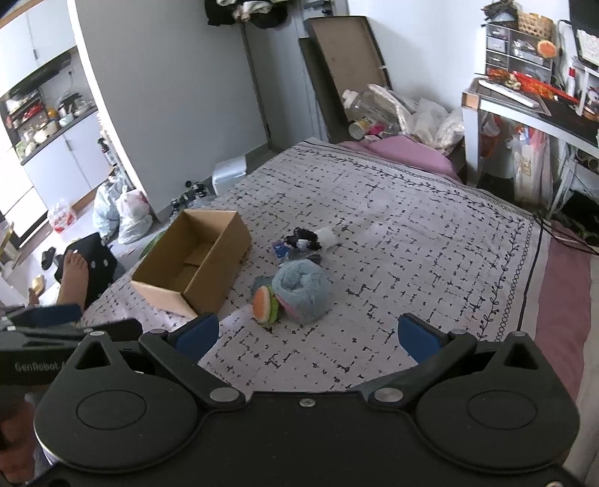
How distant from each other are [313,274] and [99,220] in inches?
65.34

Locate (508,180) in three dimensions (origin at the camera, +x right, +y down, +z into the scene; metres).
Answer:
(0.776, -0.260, 0.855)

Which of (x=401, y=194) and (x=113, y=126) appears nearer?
(x=401, y=194)

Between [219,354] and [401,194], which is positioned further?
[401,194]

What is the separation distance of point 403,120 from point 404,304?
60.0 centimetres

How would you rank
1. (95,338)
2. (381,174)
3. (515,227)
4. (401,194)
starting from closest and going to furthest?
(95,338) < (515,227) < (401,194) < (381,174)

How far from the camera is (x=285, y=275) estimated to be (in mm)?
407

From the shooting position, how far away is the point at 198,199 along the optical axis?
1317 mm

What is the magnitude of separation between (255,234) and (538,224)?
62.8 centimetres

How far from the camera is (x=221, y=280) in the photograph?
1.527 feet

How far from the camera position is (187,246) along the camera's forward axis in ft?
1.88

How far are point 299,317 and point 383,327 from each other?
0.406ft

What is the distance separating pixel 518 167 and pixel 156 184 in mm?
1691

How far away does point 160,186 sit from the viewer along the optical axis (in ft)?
4.64

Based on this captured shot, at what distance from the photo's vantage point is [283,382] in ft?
1.17

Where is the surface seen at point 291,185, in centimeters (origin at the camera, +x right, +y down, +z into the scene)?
(-3.9, -15.6, 69.3)

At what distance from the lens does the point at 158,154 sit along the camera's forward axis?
1.32 m

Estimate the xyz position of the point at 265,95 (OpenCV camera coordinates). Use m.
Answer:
(-0.262, -0.958, 1.570)

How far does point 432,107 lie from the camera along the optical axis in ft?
2.63

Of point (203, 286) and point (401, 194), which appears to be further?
point (401, 194)

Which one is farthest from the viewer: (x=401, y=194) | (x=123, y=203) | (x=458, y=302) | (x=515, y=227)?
(x=123, y=203)

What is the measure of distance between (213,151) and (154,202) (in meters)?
0.47

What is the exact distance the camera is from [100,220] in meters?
1.39
